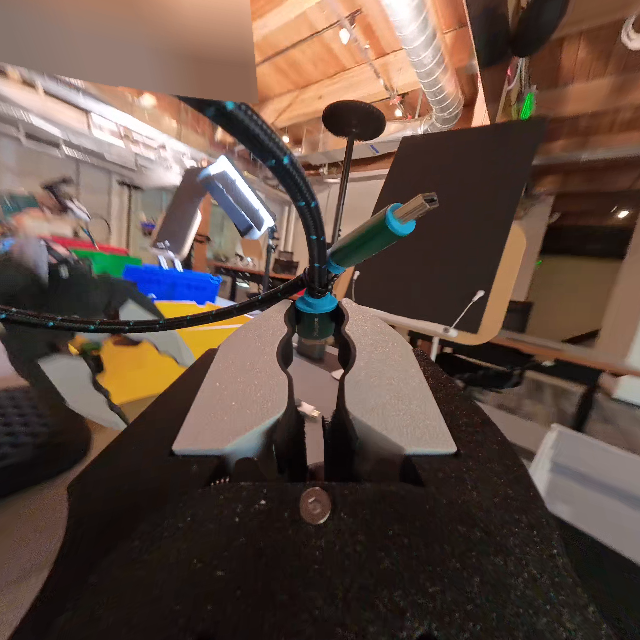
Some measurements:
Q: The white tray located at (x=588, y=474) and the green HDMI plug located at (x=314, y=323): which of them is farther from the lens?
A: white tray
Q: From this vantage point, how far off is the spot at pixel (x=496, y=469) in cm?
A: 6.0
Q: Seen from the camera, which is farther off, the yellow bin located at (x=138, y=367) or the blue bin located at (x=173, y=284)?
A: blue bin
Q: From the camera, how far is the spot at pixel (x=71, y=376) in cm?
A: 23.0
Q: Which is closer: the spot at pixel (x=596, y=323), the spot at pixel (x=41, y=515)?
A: spot at pixel (x=41, y=515)
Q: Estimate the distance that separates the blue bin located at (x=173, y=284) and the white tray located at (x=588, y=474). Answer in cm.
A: 102.0
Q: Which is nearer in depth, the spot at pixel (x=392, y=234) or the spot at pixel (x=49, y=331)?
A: spot at pixel (x=392, y=234)
